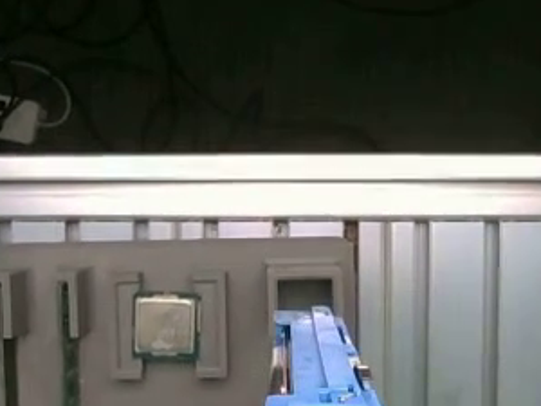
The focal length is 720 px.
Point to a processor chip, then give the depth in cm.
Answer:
(165, 327), 38.8 cm

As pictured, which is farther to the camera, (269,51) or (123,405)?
(269,51)

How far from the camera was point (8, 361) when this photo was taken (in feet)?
1.288

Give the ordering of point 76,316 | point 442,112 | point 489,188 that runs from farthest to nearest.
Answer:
point 442,112, point 489,188, point 76,316

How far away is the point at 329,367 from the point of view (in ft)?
0.597

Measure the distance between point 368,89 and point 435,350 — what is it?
87.3cm

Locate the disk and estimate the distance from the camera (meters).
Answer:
(316,374), 0.179 meters

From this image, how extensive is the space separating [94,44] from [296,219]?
93.7 cm

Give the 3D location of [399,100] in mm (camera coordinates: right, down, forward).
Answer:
(222, -176, 1228)

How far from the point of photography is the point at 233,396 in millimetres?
398

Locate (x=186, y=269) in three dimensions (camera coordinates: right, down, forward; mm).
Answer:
(-46, 37, 396)

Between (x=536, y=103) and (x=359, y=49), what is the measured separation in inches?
12.56

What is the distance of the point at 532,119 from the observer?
48.32 inches

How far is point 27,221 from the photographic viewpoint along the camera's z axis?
0.409 meters

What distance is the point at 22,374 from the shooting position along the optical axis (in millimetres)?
401

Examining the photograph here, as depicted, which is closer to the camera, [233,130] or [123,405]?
[123,405]

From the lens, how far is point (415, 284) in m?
0.405

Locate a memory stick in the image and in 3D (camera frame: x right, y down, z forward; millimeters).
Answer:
(73, 399), at (-109, 108, 390)

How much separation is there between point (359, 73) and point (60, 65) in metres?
0.518

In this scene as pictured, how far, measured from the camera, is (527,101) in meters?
1.226
